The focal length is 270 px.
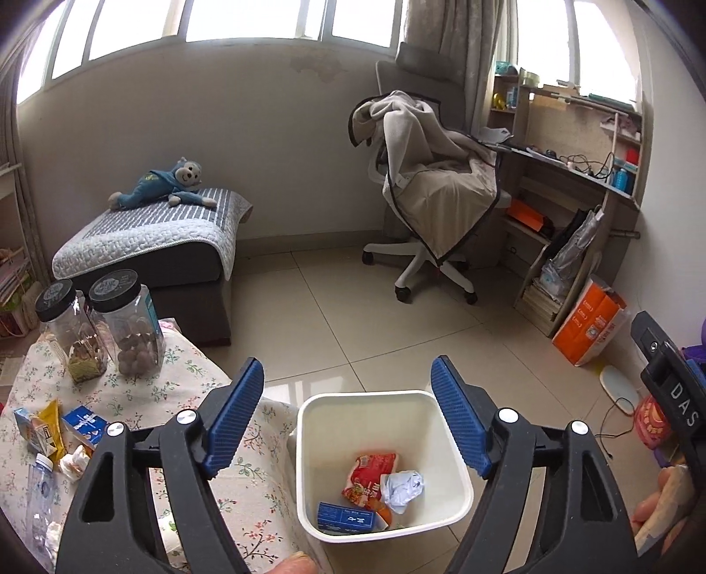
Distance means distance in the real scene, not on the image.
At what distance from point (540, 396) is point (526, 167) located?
120.3 centimetres

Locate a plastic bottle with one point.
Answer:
[40,499]

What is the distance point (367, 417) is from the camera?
0.41 meters

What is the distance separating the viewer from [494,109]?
1201mm

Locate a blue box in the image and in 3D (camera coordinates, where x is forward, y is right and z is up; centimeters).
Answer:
[347,517], at (35.0, -0.1, -38.6)

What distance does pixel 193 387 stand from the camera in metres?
0.36

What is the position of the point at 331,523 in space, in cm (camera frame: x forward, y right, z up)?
(34.1, -2.8, -39.3)

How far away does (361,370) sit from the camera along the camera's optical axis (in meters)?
0.77

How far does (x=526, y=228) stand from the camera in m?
1.16

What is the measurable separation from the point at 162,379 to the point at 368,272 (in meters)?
1.00

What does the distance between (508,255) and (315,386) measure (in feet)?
4.64

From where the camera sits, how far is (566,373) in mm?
775

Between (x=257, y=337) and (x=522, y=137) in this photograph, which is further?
(x=522, y=137)

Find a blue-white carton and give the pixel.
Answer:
[84, 426]

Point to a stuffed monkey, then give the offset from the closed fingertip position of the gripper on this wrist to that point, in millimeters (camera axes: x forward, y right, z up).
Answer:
[163, 186], offset (584, -620, 393)

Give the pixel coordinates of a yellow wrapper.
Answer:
(51, 424)

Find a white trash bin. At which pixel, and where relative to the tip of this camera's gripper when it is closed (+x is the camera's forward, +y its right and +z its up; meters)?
[309, 424], offset (0.236, -0.056, -0.160)

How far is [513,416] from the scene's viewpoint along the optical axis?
67 mm

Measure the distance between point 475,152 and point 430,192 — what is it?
38.7 cm

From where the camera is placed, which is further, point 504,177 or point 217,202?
point 504,177

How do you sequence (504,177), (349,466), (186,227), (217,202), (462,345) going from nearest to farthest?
(349,466)
(186,227)
(217,202)
(462,345)
(504,177)

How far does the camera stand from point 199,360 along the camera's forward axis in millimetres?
422

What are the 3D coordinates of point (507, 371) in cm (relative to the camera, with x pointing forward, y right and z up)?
(78.8, 54.6, -26.9)
